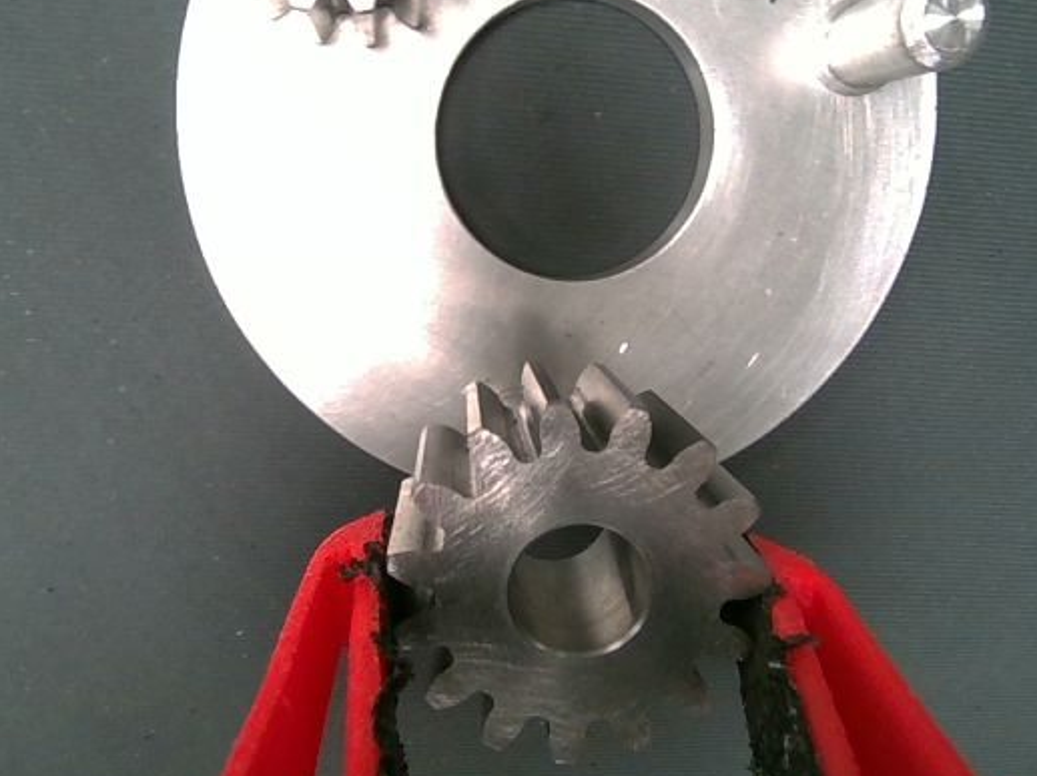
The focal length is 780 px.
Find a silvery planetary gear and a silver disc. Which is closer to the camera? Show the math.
Silvery planetary gear: pixel (610, 498), depth ≈ 8.1 cm
Silver disc: pixel (348, 267), depth ≈ 13.9 cm
Comparison: 8.1 < 13.9
Answer: silvery planetary gear
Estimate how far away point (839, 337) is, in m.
0.153
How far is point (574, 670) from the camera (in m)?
0.085
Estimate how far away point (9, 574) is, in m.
0.148
